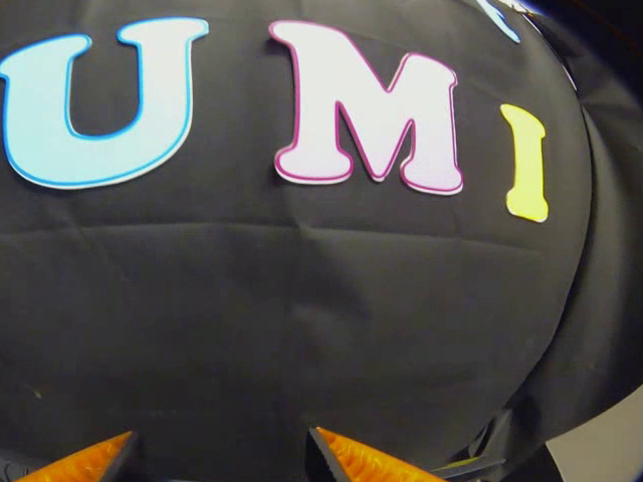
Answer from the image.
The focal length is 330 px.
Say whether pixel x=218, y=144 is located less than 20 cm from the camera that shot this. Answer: No
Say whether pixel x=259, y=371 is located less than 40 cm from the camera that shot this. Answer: No
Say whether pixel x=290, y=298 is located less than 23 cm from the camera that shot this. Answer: No
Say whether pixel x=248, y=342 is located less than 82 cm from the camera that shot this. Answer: Yes
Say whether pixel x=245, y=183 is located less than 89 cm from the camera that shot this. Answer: Yes
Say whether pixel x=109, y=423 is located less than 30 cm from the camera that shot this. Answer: No
